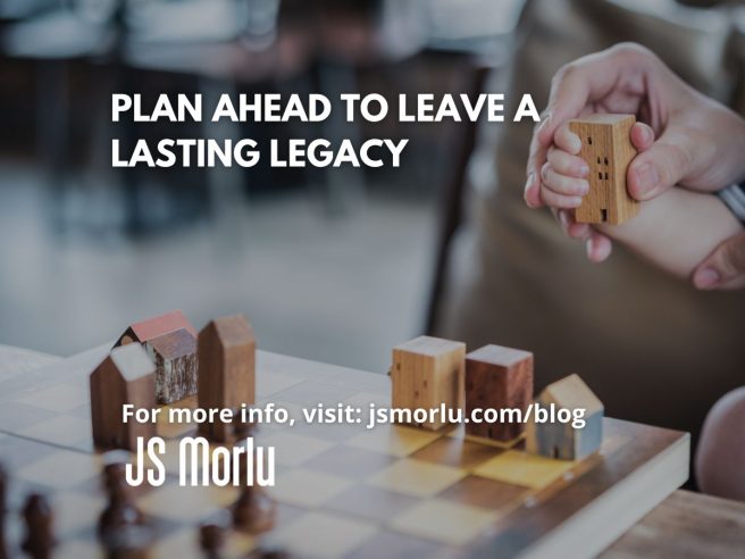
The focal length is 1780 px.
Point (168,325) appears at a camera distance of 38 inches.
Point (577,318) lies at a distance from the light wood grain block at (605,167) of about 13 inches.
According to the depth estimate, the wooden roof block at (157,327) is 38 inches from the camera.
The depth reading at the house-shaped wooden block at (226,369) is 36 inches.
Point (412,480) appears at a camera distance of 33 inches.
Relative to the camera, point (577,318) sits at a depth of 51 inches.
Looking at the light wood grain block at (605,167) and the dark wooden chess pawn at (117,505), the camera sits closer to the dark wooden chess pawn.
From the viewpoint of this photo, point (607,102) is 46 inches away.
